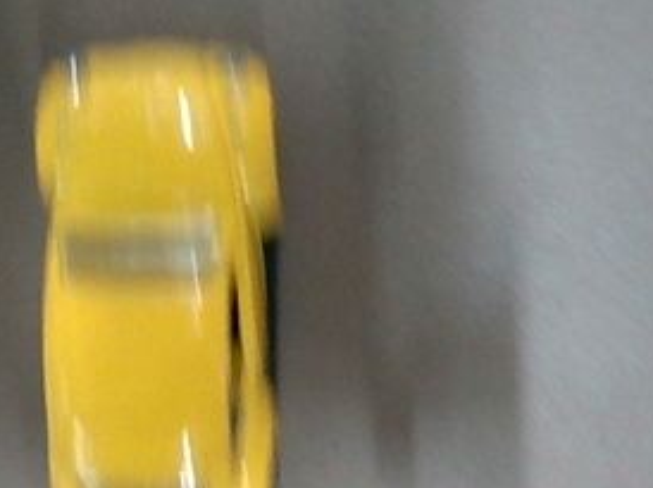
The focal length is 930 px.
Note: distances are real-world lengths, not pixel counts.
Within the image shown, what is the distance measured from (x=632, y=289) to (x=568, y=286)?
13 millimetres

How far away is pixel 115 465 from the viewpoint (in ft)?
0.495

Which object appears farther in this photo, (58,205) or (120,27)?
(120,27)

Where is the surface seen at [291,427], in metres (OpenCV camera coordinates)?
(-0.008, 0.039, 0.196)

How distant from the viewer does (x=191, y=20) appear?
0.612 feet

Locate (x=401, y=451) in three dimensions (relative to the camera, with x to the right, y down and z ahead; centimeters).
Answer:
(1.6, 4.4, 19.6)

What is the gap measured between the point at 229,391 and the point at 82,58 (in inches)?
3.10

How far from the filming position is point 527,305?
192 millimetres

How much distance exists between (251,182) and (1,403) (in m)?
0.081

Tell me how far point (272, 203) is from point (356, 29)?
41 millimetres

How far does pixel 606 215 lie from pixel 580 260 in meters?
0.010

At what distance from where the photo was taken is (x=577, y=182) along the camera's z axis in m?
0.188

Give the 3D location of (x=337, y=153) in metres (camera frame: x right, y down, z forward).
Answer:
(0.002, -0.018, 0.189)

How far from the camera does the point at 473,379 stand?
0.637 ft

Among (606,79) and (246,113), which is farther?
(606,79)

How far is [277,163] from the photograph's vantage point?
19.0 cm

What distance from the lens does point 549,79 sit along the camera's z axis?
0.186 metres

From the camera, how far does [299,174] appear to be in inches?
7.50

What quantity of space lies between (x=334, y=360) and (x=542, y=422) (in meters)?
0.045

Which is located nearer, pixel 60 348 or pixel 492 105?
pixel 60 348

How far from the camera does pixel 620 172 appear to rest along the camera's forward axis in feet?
0.616
